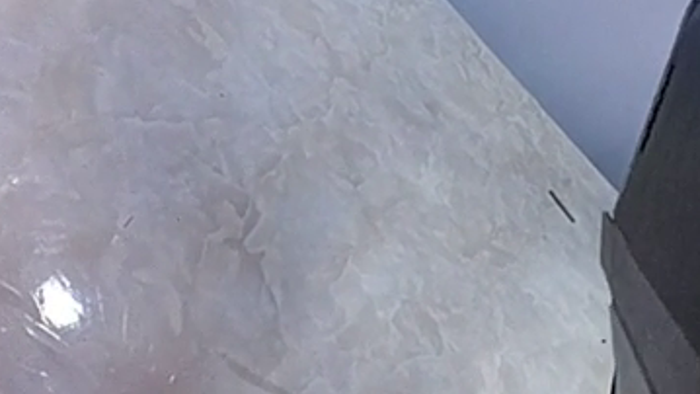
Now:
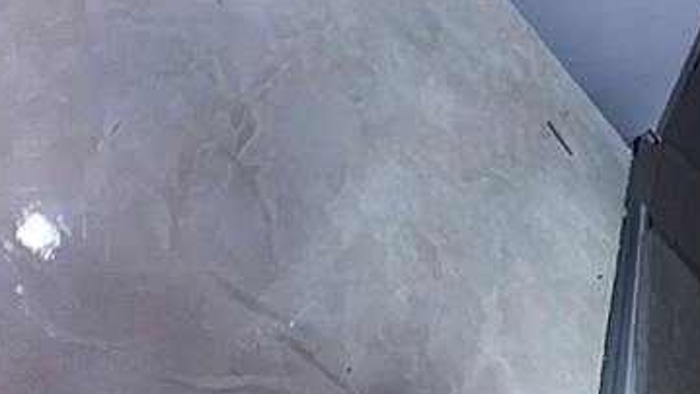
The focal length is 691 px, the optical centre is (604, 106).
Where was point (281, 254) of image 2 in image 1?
[287, 335]
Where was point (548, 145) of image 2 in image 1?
[550, 213]
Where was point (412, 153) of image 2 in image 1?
[413, 231]
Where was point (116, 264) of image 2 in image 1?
[132, 348]
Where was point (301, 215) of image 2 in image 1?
[305, 297]
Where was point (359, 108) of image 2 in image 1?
[360, 190]
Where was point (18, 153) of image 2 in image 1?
[38, 248]
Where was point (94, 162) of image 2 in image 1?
[109, 255]
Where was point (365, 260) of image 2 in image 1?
[368, 337]
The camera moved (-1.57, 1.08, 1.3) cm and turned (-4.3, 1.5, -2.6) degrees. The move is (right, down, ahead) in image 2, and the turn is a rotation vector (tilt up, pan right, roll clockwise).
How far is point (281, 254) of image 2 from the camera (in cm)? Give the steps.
In image 1: (287, 335)
Lens distortion: too large to triangulate
Depth ≈ 22.7 cm
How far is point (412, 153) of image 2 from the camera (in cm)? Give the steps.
In image 1: (413, 231)
Lens distortion: too large to triangulate
Depth ≈ 33.8 cm
